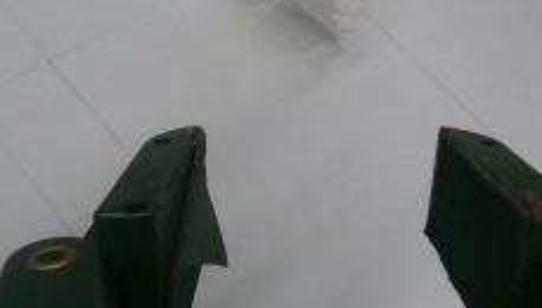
With the surface at (65, 297) set to zero depth, the surface at (479, 216) sits at 23 mm.
In this image, the depth of the surface at (467, 240) is roughly 96 mm.
Measured point to point, the surface at (510, 292) and the surface at (467, 240) are 16 mm apart.
The vector from the surface at (507, 285) to the surface at (65, 297) has a length of 69 mm.
The surface at (524, 223) has a depth from the camera of 78 mm.
The z-distance from the camera to the surface at (507, 285) is 82 mm.
From where the picture was taken, the surface at (510, 292) is about 82 mm away.
The image puts the surface at (36, 306) at a depth of 67 mm.
